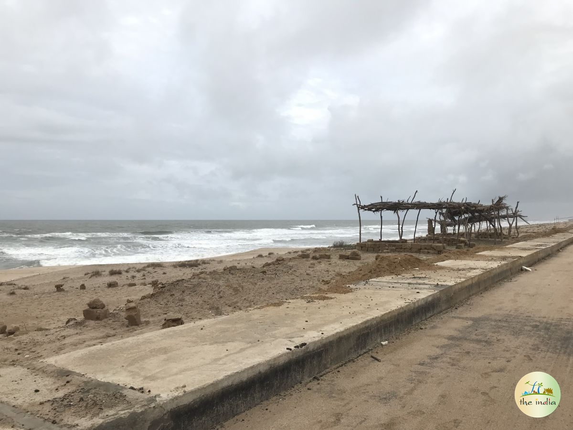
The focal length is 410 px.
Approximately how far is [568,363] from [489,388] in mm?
1251

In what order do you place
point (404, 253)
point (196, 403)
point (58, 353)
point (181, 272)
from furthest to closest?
point (404, 253) → point (181, 272) → point (58, 353) → point (196, 403)

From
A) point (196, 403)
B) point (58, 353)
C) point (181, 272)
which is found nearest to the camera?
point (196, 403)

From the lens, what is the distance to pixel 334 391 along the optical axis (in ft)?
12.0

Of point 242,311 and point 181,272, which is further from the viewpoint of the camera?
point 181,272

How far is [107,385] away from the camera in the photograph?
2.97 m

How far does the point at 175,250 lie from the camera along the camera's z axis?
3105 centimetres

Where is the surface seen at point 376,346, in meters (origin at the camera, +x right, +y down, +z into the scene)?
(1.08, 1.57, 4.87)

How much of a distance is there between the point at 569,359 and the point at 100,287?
463 inches

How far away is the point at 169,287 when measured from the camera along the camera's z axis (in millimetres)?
9797

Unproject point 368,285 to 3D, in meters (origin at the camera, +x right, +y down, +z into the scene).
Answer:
(1.48, 1.28, 7.35)

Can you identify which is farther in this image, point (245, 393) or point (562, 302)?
point (562, 302)

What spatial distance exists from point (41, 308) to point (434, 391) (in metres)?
8.91

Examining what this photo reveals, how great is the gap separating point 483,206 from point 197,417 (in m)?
21.7

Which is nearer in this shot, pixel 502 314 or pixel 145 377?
pixel 145 377

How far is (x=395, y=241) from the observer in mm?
20406

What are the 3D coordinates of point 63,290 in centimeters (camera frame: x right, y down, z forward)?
(-659, 222, 1204)

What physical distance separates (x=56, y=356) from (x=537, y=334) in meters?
5.62

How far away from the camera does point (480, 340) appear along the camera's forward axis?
5.08 m

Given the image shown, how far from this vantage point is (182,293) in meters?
9.24

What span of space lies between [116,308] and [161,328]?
2942mm

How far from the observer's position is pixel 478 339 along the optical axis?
5.12 m

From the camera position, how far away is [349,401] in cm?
345
